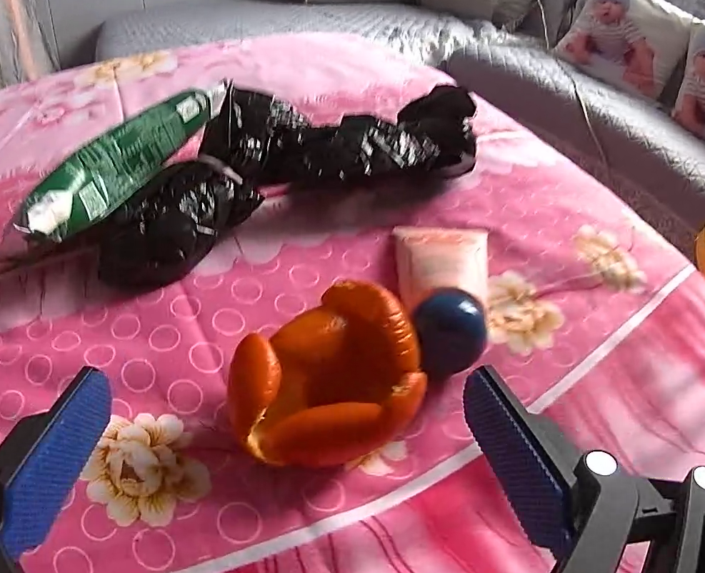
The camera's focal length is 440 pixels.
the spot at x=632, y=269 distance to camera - 224 millimetres
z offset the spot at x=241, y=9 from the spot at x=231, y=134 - 1104 millimetres
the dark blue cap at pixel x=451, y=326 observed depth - 160 millimetres
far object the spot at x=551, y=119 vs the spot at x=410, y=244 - The spot at x=551, y=119
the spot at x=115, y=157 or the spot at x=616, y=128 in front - The spot at x=115, y=157
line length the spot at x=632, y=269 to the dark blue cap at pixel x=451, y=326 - 148 millimetres
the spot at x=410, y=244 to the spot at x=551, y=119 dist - 902 millimetres
